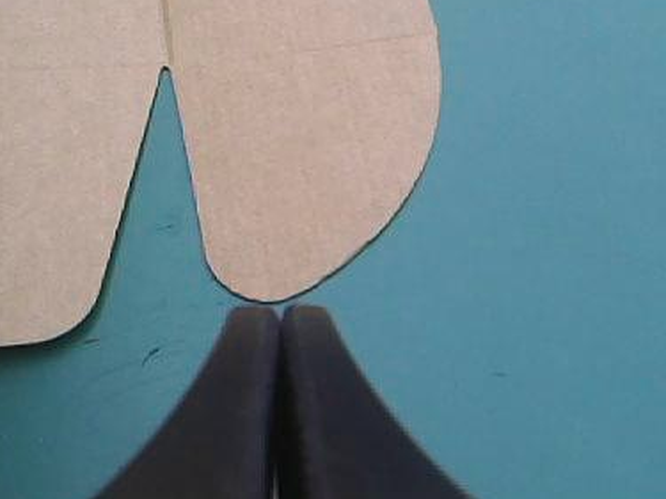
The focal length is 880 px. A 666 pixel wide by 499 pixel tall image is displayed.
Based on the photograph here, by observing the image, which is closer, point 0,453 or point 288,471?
point 288,471

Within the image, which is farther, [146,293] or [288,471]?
[146,293]

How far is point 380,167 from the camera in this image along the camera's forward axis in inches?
11.63

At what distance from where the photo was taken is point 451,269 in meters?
0.28

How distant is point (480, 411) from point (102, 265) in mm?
120

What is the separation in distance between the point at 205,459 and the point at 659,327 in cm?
22.5

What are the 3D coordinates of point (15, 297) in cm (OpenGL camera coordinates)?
(-9.4, -1.4, -25.9)

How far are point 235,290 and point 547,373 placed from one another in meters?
0.10

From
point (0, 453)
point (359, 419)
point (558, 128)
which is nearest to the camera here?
point (359, 419)

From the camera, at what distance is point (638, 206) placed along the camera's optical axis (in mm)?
296

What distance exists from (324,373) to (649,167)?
233 mm

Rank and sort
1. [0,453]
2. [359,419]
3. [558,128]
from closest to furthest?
[359,419] → [0,453] → [558,128]

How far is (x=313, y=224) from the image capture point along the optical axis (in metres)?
0.28

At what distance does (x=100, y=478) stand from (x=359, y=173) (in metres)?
0.12

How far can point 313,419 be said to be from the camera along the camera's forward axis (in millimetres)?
92

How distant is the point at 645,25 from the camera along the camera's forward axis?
1.077 ft

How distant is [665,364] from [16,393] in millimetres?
189

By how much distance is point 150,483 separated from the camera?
79 mm

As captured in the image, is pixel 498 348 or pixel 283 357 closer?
pixel 283 357

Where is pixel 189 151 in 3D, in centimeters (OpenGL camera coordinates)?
(-4.8, 3.3, -29.1)

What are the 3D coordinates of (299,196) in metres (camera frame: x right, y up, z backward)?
(-0.011, 0.017, -0.288)

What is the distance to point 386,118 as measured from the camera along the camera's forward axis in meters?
0.30

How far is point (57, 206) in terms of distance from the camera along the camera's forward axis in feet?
0.90
